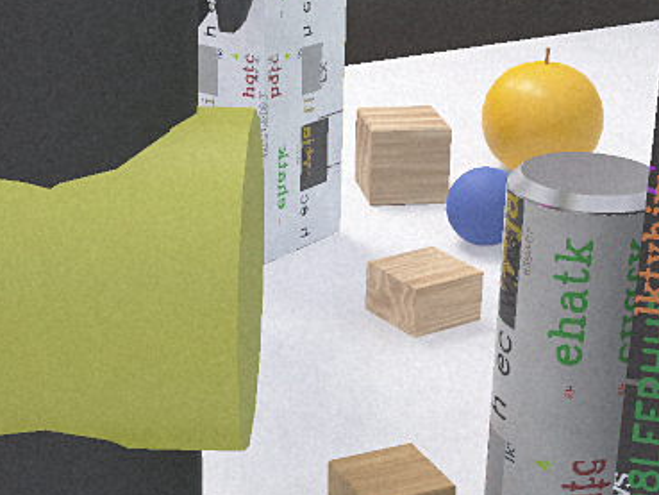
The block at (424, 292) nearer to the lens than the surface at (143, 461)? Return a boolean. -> False
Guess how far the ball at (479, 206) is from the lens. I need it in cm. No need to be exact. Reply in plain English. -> The ball at (479, 206) sits 73 centimeters from the camera.
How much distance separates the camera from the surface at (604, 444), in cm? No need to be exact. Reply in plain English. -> The camera's distance to the surface at (604, 444) comes out to 45 centimeters.
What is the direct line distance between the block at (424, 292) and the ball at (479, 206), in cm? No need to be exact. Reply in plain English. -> The real-world distance between the block at (424, 292) and the ball at (479, 206) is approximately 11 centimeters.
